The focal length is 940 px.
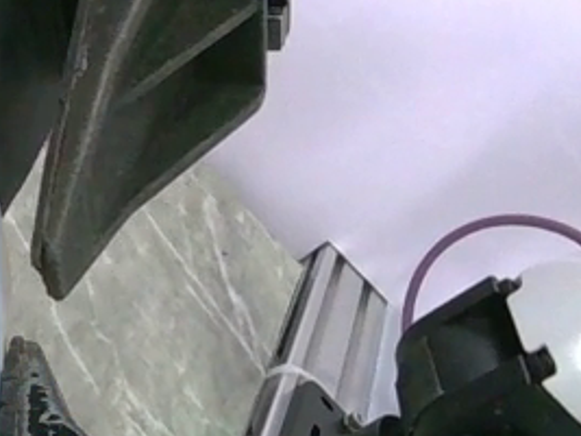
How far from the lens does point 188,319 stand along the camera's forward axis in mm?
524

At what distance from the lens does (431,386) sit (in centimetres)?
42.5

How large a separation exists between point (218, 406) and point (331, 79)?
0.289 metres

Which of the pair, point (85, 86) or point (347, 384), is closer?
point (85, 86)

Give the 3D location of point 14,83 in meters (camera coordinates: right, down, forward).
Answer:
(-0.054, -0.027, 0.180)

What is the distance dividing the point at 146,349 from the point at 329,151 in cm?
28.9

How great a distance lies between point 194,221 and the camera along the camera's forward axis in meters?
0.601

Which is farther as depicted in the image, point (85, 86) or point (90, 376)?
point (90, 376)

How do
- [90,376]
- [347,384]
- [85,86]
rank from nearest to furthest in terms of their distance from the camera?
[85,86] → [90,376] → [347,384]

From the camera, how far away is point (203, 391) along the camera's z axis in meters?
0.490

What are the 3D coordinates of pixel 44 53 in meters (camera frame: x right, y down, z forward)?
(-0.051, -0.035, 0.192)

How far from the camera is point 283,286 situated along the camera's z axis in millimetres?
647

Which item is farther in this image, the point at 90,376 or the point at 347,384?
the point at 347,384

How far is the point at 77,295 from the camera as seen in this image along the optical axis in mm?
453

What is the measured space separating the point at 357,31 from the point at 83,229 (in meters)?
0.536

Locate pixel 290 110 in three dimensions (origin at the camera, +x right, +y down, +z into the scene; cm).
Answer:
(-0.4, -7.8, 71.2)

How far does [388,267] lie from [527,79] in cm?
16.7

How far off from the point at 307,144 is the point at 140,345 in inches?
11.39

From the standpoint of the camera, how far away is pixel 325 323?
652mm

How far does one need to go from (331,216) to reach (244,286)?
158mm

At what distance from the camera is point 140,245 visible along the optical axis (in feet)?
1.743

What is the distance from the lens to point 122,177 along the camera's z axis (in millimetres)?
185

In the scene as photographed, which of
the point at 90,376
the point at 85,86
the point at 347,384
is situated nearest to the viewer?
the point at 85,86
